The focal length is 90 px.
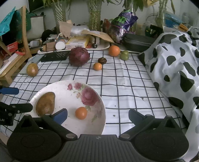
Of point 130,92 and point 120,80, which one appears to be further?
point 120,80

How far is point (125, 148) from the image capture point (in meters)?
0.04

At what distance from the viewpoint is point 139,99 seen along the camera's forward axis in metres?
0.24

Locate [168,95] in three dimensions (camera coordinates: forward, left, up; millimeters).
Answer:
(227, -219, -27)

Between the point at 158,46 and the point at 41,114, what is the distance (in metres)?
0.45

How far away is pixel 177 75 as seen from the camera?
21.4 cm

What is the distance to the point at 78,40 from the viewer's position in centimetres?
45.4

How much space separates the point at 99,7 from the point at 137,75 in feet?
1.44

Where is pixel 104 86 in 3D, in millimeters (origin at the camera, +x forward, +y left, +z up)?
(276, -19, 0)

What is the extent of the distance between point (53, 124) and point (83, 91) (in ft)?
0.59

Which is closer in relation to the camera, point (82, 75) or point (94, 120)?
point (94, 120)

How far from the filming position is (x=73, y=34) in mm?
480

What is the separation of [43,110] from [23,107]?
0.05m

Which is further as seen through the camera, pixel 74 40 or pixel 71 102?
pixel 74 40

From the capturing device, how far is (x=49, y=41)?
42.8cm

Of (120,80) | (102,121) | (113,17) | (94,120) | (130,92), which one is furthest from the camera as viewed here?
(113,17)

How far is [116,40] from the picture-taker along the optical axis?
0.43 meters

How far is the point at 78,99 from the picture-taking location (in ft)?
0.78

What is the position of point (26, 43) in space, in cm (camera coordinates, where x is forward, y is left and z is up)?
(63.9, 69.8, 42.1)

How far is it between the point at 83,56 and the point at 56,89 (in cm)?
15.0

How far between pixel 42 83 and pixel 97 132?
10.20 inches

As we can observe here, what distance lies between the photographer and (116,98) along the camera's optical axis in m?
0.25

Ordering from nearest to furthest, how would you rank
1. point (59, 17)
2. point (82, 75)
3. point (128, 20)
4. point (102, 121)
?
point (102, 121)
point (82, 75)
point (128, 20)
point (59, 17)
